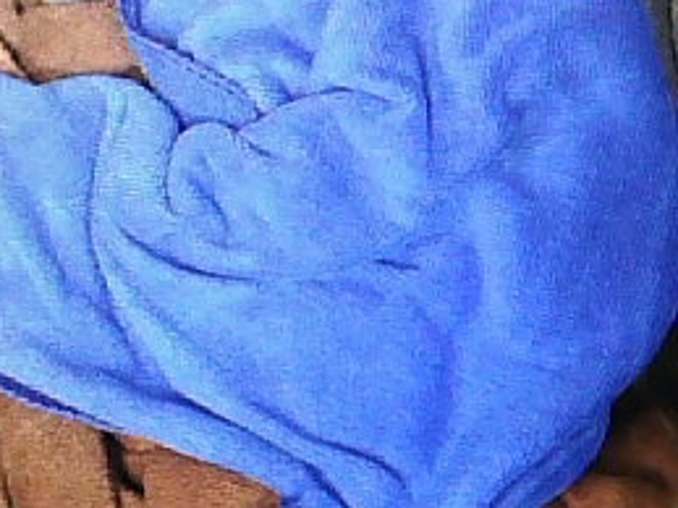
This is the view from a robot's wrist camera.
How far off is point (166, 506) from whoever took this picture? A rough figure will do. Reply in plain English.
339mm.

How far off is point (407, 417) from whoever took this picture? A rough figure will do. Reply in plain English.
342mm.

How far off is point (509, 69) from whoever took this picture? A rough figure will do. Reply in plain English.
326mm.

How far off is point (312, 202) from whoever took this picture? A rough figure will do. Reply in plain English.
332mm.

